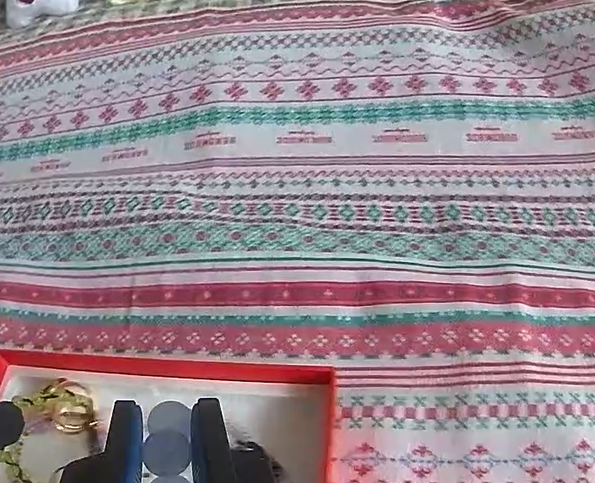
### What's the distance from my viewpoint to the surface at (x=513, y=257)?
Its depth is about 30.2 cm.

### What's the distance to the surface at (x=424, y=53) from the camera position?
40.2 cm, roughly.

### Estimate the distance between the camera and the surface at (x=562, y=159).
35.0 cm, roughly.

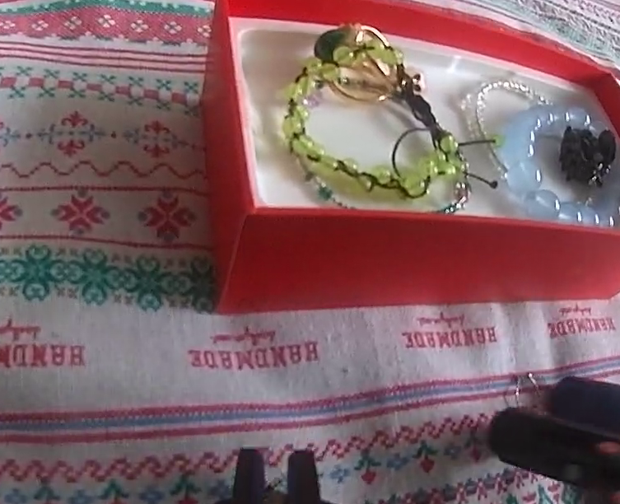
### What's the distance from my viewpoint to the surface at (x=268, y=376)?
Its depth is about 14.7 cm.

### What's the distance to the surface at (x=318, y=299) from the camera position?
15.4 cm, roughly.

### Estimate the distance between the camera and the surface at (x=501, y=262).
15.0 cm, roughly.

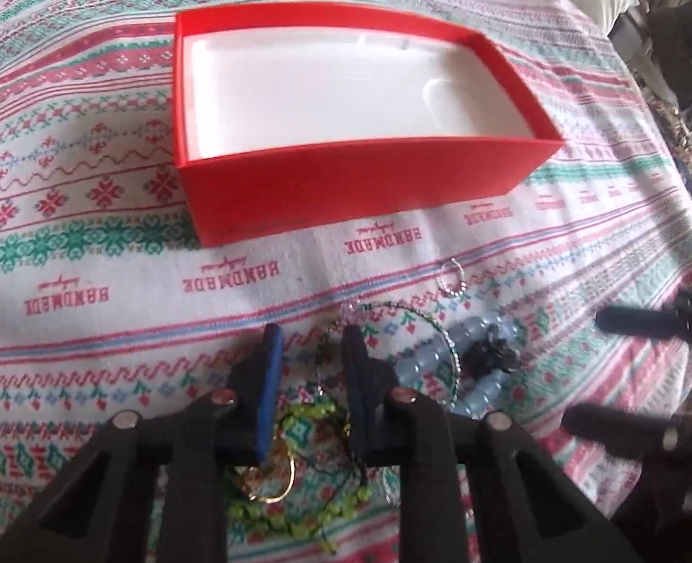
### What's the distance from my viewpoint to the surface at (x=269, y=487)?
Its depth is about 10.3 cm.

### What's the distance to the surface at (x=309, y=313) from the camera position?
12.9 cm, roughly.

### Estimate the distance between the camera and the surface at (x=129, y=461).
5.2 cm, roughly.

